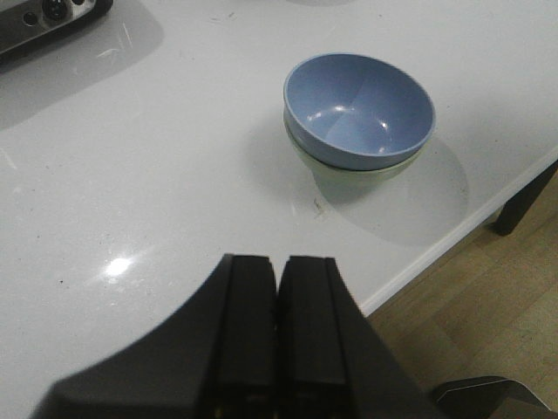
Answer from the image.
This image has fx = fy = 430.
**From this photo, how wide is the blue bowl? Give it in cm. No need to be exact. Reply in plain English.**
13 centimetres, roughly.

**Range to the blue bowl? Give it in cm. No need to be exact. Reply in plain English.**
Maybe 43 centimetres.

